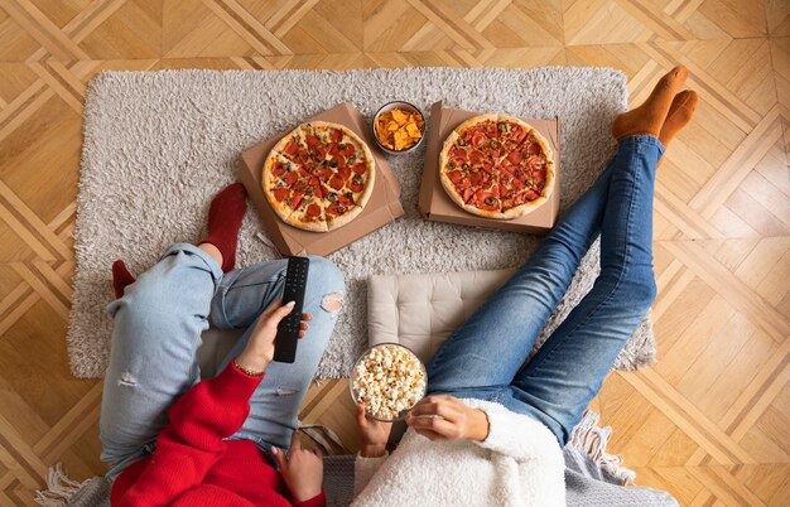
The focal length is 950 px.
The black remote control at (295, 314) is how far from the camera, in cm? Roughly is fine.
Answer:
Roughly 199 cm.
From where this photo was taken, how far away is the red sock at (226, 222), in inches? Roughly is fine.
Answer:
Roughly 90 in.
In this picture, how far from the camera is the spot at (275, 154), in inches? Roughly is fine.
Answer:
Roughly 90 in.
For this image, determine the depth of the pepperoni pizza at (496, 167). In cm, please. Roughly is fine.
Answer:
Roughly 227 cm.
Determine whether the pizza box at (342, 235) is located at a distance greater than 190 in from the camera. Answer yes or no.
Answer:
No.
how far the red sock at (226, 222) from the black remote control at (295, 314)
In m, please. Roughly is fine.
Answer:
Roughly 0.40 m.
